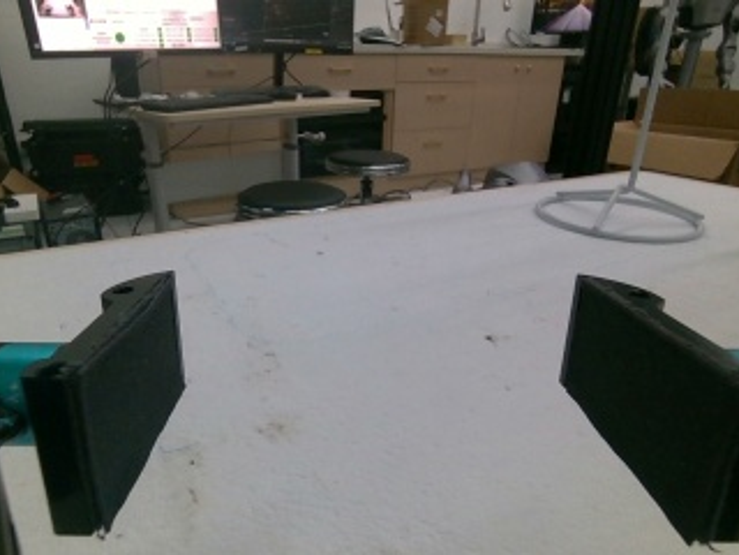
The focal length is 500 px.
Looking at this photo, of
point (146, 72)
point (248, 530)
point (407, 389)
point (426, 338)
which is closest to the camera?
point (248, 530)

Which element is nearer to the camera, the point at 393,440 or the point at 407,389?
the point at 393,440

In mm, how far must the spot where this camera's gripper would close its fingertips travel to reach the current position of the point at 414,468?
105

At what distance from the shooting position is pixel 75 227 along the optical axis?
1645 mm

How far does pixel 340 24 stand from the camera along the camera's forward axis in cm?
174.1

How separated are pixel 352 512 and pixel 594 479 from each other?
93 mm

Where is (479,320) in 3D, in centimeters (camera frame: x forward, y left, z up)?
(32.4, -6.8, -2.7)

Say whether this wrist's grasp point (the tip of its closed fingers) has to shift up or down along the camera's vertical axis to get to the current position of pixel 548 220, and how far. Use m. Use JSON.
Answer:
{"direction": "up", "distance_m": 0.070}

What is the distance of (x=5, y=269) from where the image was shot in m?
0.37

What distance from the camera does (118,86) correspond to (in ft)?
5.28

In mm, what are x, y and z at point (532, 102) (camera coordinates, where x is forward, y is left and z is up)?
(2941, -919, 993)

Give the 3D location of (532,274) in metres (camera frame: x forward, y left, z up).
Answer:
(0.415, -0.129, 0.003)

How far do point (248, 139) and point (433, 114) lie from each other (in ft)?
3.39

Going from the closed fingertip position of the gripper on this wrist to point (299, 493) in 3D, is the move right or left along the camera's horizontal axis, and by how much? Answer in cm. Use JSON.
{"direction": "left", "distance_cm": 2.4}

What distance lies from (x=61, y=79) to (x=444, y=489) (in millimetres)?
3040

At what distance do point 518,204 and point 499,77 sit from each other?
2382 millimetres

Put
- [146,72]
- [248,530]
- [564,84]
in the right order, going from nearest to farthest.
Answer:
[248,530], [146,72], [564,84]

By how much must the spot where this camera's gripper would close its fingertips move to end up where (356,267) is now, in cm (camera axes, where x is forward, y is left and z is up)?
(29.9, 1.0, 1.6)

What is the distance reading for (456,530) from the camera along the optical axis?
168 millimetres

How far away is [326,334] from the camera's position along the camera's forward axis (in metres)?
0.30

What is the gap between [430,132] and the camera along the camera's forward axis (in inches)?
103.77

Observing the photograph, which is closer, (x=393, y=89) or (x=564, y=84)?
(x=393, y=89)

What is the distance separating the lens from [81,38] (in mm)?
1389

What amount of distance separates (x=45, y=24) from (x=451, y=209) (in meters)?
1.39

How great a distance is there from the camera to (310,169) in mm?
2390

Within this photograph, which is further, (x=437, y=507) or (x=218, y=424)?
(x=218, y=424)

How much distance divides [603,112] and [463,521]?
234.1cm
